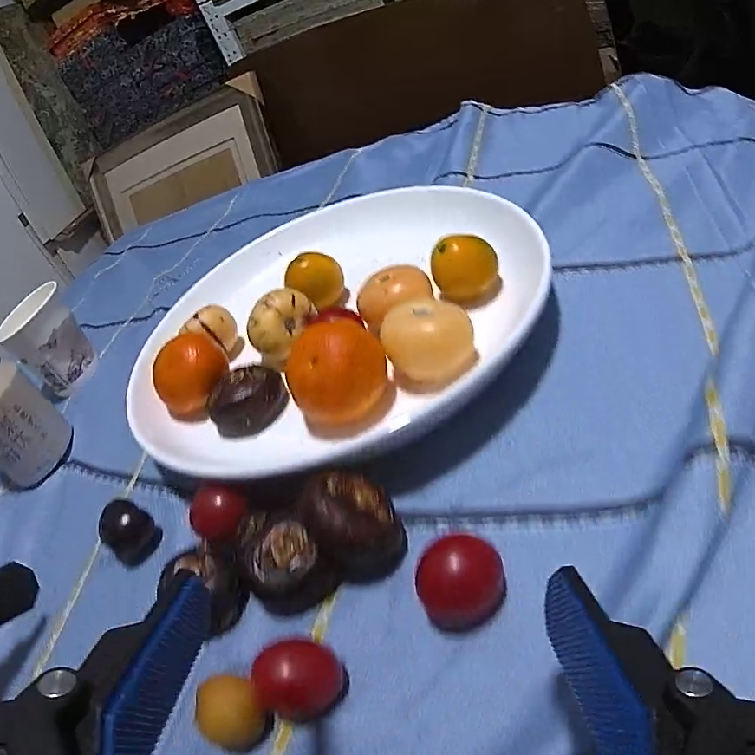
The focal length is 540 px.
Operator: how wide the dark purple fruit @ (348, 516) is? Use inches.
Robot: 1.3
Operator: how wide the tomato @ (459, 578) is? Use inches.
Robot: 1.2
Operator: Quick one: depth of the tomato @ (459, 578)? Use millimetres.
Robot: 167
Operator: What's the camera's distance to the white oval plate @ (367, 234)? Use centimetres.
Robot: 36.8
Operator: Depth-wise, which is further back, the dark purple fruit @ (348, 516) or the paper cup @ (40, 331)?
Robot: paper cup
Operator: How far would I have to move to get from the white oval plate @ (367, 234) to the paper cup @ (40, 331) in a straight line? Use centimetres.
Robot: 27.2
